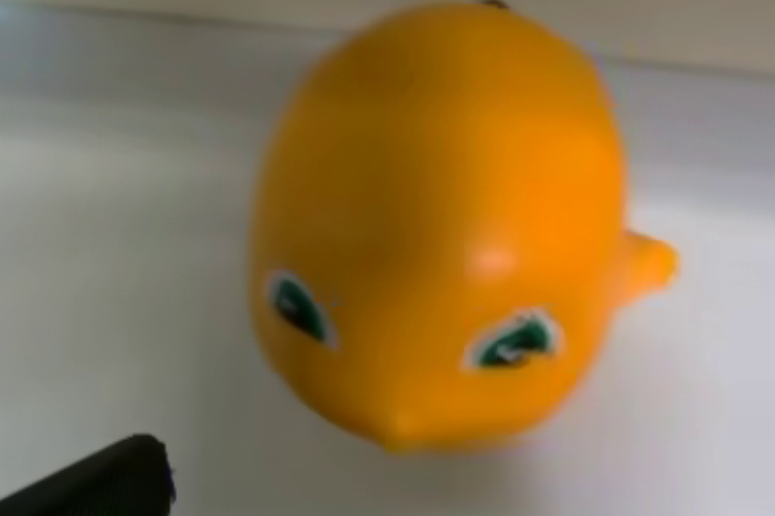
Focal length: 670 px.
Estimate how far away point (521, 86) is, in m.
0.086
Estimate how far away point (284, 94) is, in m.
0.251
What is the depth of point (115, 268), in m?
0.223
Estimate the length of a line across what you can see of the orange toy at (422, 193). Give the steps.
Actual size ≈ 6.0 cm
Edges: (354, 38), (525, 429)
Apparent size = sqrt((525 - 354)^2 + (429 - 38)^2) = 427 px
